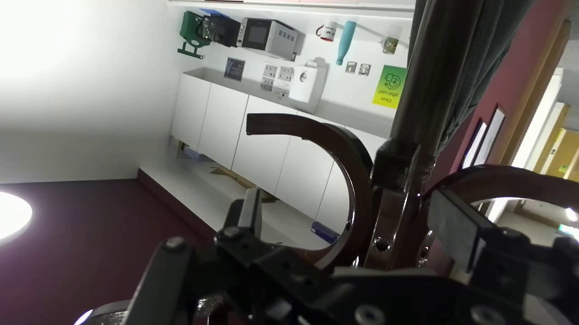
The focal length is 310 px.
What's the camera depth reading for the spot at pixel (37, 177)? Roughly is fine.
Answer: 10 feet.
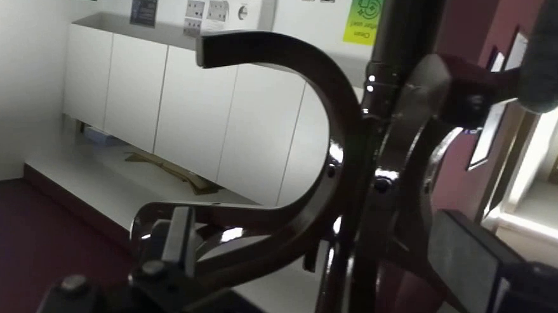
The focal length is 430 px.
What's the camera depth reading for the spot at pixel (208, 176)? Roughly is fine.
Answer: 9 feet.
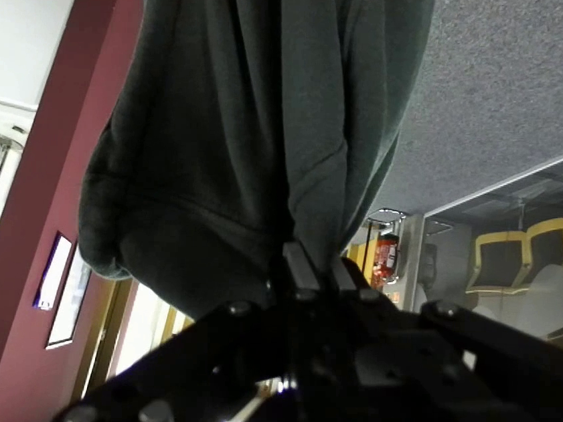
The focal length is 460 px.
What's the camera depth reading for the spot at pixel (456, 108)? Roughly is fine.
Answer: 9 feet.
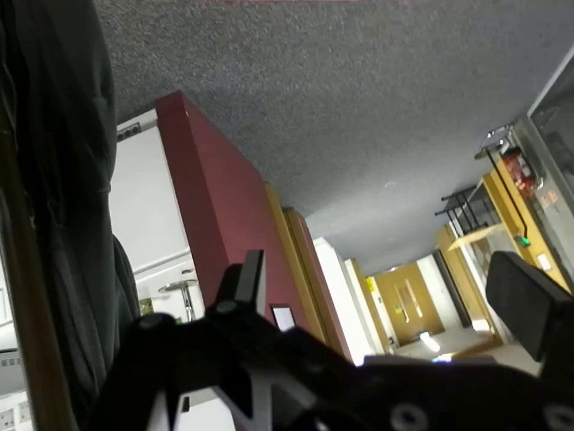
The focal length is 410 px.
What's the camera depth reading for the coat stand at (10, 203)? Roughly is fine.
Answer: 2 feet.
